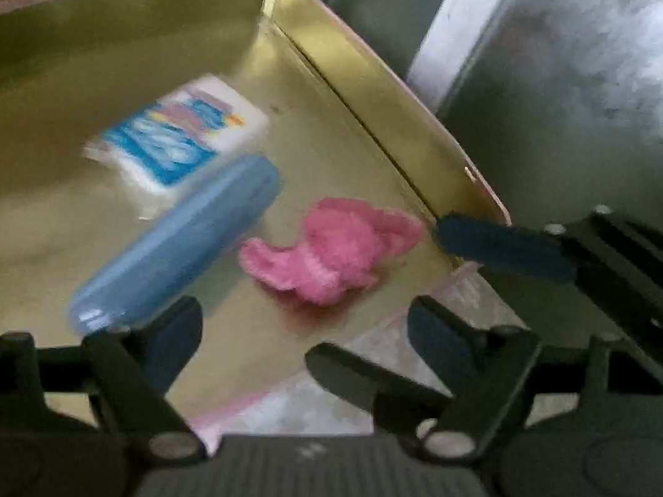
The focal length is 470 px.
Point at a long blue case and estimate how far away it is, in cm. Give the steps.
Pixel: (180, 241)
Edges: (152, 224), (200, 275)
Apparent size = √((200 - 152)² + (275 - 224)²) = 70 px
True size ≈ 3.7 cm
Depth = focal length × true size / apparent size = 470 × 3.7 / 70 = 24.8 cm
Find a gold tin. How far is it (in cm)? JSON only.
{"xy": [99, 29], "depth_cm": 33.1}
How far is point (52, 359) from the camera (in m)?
0.08
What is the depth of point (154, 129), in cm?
27.7
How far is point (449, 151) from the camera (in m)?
0.30
